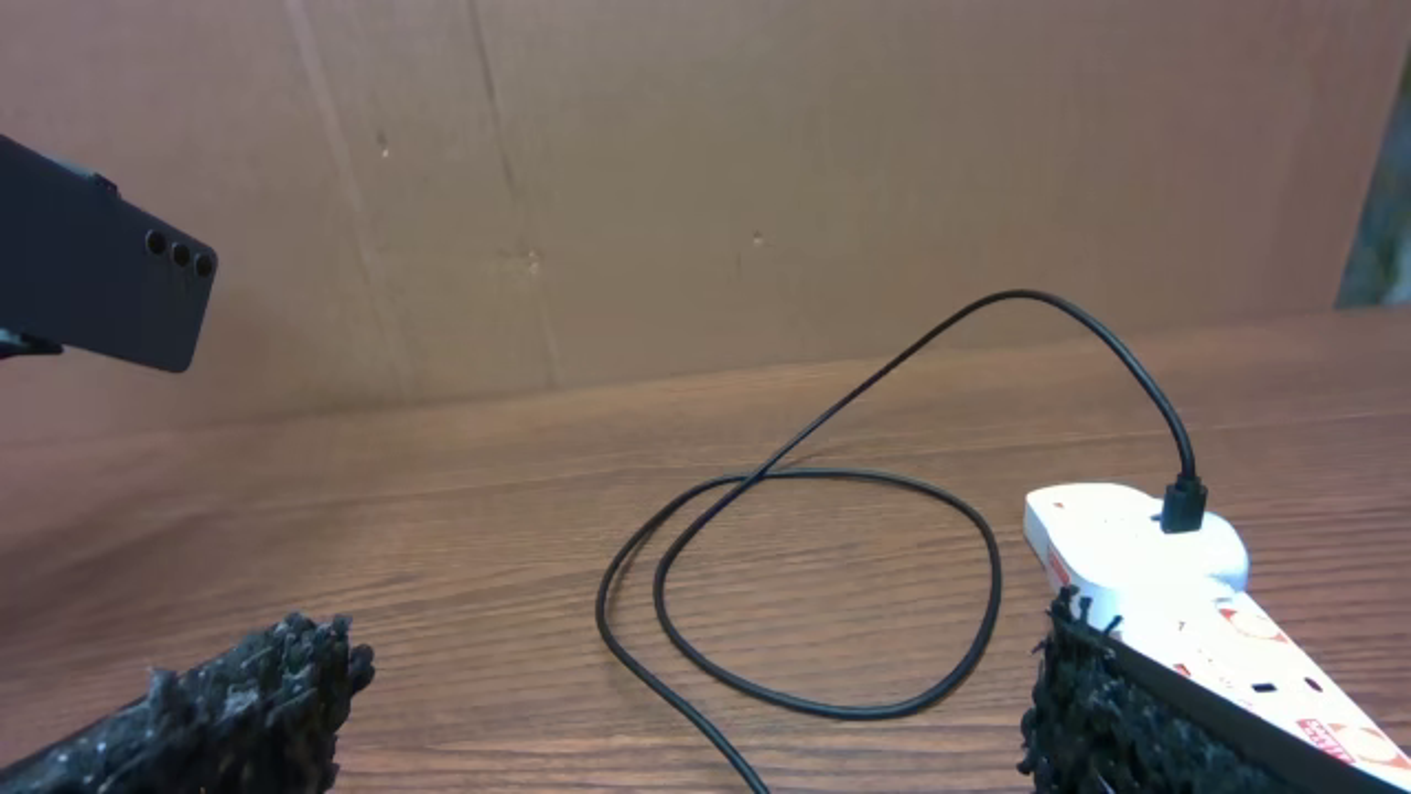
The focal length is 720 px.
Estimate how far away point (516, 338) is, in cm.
63.5
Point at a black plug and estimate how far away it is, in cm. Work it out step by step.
Position in the image: (1182, 508)
Opposite edges: (1179, 532), (1190, 474)
Span in the image = sqrt((1190 - 1179)^2 + (532 - 474)^2) = 59 px
Real span ≈ 2.4 cm
Distance from the camera = focal length * real span / span in the image = 720 * 2.4 / 59 = 29.3 cm
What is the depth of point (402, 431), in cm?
61.6
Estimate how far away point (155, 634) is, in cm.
41.3
